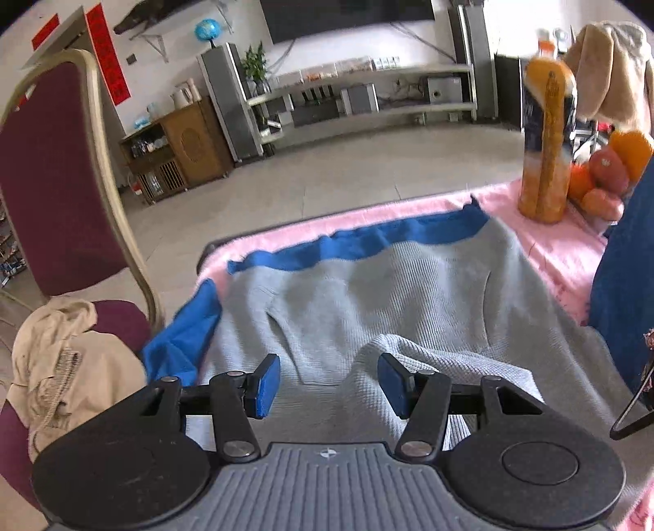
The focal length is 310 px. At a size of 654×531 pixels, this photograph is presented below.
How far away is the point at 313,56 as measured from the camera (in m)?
1.711

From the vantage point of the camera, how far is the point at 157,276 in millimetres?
1280

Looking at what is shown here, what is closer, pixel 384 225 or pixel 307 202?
pixel 384 225

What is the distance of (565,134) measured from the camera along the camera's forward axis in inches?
11.36

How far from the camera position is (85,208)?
363 mm

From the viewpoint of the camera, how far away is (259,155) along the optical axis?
2072 millimetres

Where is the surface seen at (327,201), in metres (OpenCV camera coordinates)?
(-0.018, -0.419, 1.390)

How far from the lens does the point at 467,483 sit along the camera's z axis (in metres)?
0.047

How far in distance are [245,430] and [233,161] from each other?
2.371 m

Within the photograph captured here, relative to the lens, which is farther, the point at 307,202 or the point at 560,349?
the point at 307,202

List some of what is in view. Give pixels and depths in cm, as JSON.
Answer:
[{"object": "juice bottle", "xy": [545, 142], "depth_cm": 31.1}]

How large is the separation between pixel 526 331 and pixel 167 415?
31.4cm

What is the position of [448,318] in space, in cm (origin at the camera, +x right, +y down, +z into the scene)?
(12.6, 3.0, 31.2)

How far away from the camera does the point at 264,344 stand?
13.12 inches

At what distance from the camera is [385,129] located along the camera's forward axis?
2.021 meters

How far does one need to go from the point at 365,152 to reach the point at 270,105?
0.811m

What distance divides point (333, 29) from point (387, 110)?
0.742 metres

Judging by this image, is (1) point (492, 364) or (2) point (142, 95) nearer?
(1) point (492, 364)
